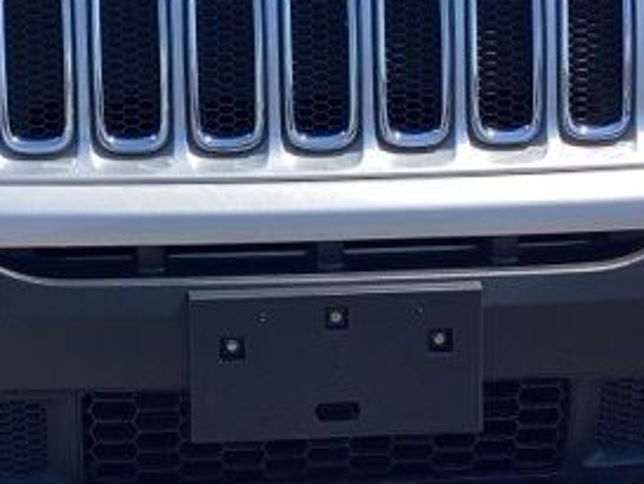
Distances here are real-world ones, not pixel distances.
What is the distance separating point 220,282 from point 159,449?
0.33 metres

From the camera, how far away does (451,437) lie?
2.30 meters

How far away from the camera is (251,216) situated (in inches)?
81.3

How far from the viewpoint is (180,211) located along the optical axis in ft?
6.73

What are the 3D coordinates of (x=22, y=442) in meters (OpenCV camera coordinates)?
(-0.46, 0.31, 2.20)

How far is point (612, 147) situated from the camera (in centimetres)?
222

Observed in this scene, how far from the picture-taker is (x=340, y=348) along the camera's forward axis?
210 cm

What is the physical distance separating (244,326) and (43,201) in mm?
344

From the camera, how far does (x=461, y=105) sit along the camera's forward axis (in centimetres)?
218

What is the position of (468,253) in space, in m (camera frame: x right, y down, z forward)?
(0.22, 0.02, 2.15)

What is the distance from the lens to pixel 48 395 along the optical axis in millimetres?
2096

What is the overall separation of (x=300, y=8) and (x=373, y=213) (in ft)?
1.12

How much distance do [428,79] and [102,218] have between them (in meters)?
0.56

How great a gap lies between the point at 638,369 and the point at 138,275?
77cm

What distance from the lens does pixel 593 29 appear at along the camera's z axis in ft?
7.34

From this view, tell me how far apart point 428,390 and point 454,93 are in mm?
454

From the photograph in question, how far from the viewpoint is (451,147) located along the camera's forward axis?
2.19 m

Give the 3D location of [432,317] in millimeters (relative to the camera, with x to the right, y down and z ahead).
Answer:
(163, 110, 2102)
